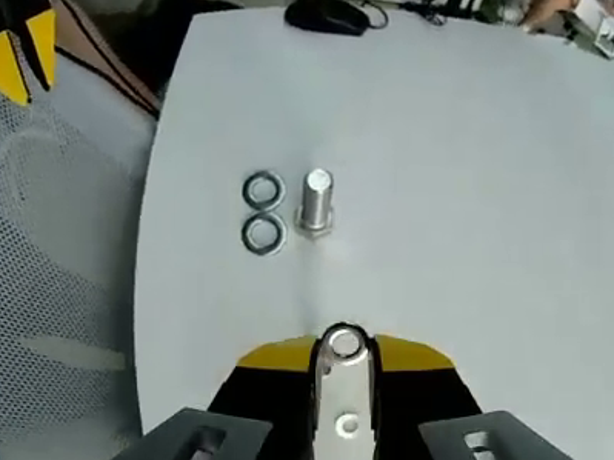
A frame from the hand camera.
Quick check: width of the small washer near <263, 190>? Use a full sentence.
To grasp the small washer near <263, 190>, the gripper must open about 36 millimetres.
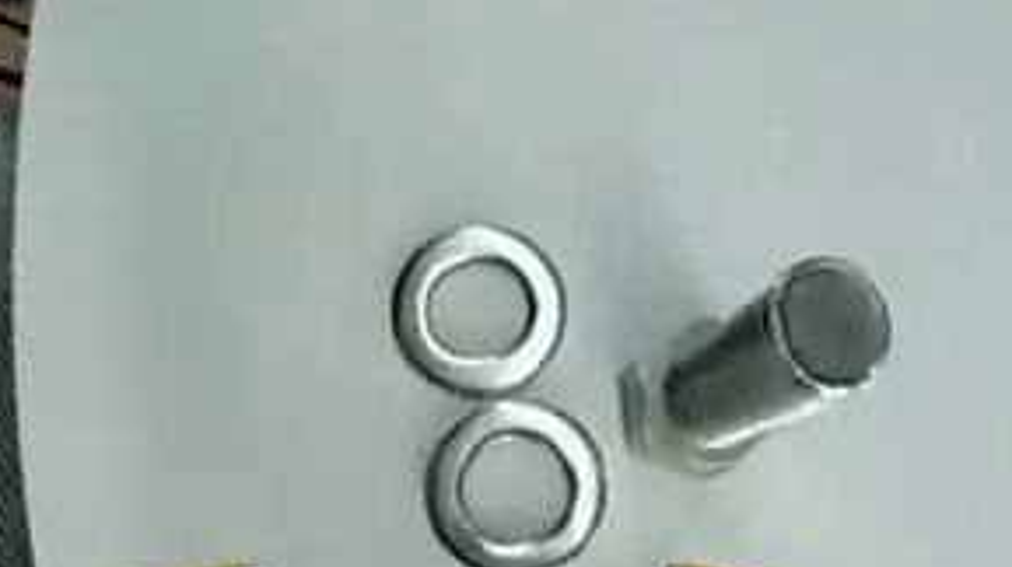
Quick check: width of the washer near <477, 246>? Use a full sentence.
To grasp the washer near <477, 246>, the gripper must open about 36 millimetres.
